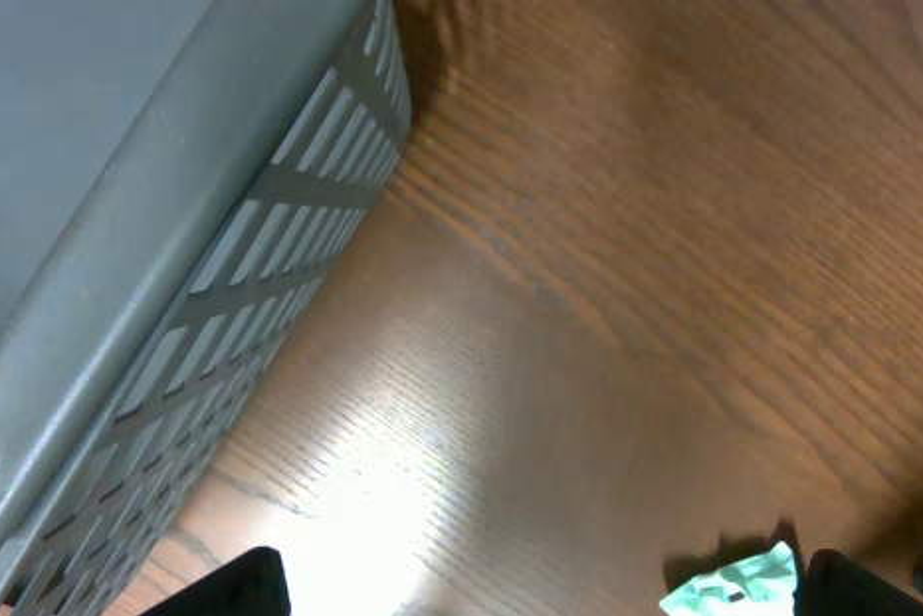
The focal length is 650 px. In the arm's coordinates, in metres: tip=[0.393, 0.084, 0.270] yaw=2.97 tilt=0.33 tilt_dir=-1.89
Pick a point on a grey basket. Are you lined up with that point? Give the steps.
Grey basket: pixel (191, 230)
Where the gripper would land: (512, 350)
Error right in the image ≈ -0.059 m
Error up in the image ≈ 0.053 m
Image right, in the arm's axes = (cos(yaw), sin(yaw)) = (cos(2.97), sin(2.97)) = (-0.985, 0.171)
Image up, in the arm's axes = (-sin(yaw), cos(yaw)) = (-0.171, -0.985)
Move = error right · image right + error up · image up = -0.059 · (-0.985, 0.171) + 0.053 · (-0.171, -0.985) = (0.049, -0.062) m
New position = tip + move = (0.393, 0.084) + (0.049, -0.062) = (0.442, 0.022) m
Distance to move = √(0.049² + (-0.062)²) = 0.079 m
Lined up (within 0.02 m)? 0.079 ≥ 0.02, so no
